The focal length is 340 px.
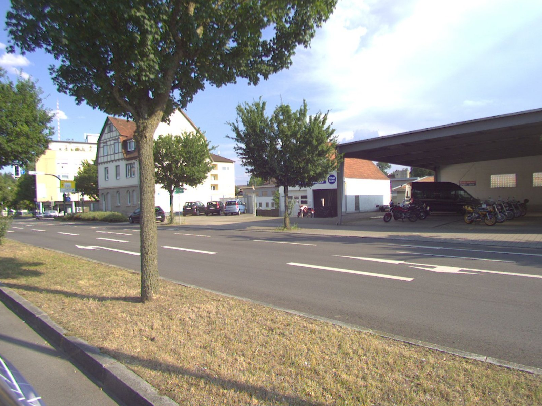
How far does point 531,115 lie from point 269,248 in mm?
12726

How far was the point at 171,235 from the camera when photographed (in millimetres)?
18258

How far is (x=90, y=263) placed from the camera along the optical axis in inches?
326

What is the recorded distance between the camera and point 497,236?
1328 cm

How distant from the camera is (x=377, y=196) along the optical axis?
37.3m

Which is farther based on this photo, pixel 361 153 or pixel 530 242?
pixel 361 153

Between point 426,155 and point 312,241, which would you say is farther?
point 426,155

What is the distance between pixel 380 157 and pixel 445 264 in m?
15.9

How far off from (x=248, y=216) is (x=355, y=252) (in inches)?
971

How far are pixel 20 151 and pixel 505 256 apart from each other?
14.8 m

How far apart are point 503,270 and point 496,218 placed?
11.9 meters

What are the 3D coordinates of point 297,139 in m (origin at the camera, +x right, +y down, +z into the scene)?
(1.54, -3.48, 19.19)

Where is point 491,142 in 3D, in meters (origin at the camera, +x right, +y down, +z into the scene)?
(14.70, -3.94, 22.37)

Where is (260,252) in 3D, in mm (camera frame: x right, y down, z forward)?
(-325, 1529, 10816)

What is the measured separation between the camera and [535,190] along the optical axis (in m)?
29.6

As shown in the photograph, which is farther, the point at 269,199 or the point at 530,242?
the point at 269,199

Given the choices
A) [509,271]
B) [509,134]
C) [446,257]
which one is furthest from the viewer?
[509,134]

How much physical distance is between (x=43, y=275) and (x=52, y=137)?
8.12 m

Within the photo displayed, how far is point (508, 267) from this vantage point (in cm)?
740

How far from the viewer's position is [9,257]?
959 centimetres

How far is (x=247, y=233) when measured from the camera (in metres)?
18.4

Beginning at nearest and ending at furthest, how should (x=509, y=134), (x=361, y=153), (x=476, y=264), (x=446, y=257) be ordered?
1. (x=476, y=264)
2. (x=446, y=257)
3. (x=509, y=134)
4. (x=361, y=153)

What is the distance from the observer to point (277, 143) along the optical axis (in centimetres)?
1910
